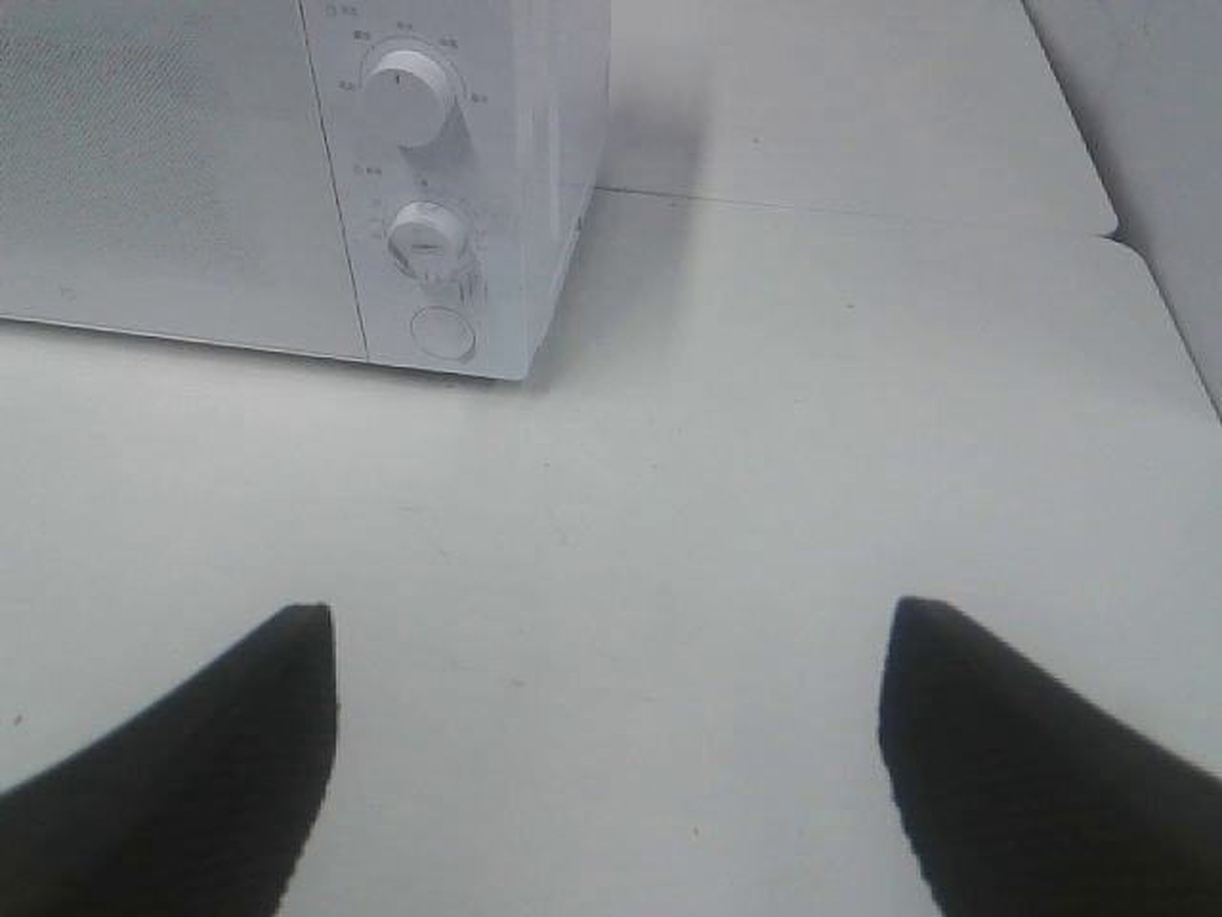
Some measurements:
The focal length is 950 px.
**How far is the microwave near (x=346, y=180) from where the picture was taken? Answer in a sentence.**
The z-distance from the camera to the microwave near (x=346, y=180) is 46.5 cm.

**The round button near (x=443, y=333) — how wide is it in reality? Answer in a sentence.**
Edge to edge, the round button near (x=443, y=333) spans 3.5 cm.

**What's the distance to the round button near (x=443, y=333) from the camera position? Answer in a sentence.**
Measured from the camera, the round button near (x=443, y=333) is 52.2 cm away.

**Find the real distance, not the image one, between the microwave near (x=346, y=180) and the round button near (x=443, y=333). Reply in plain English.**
Straight-line distance, the microwave near (x=346, y=180) to the round button near (x=443, y=333): 9.6 cm.

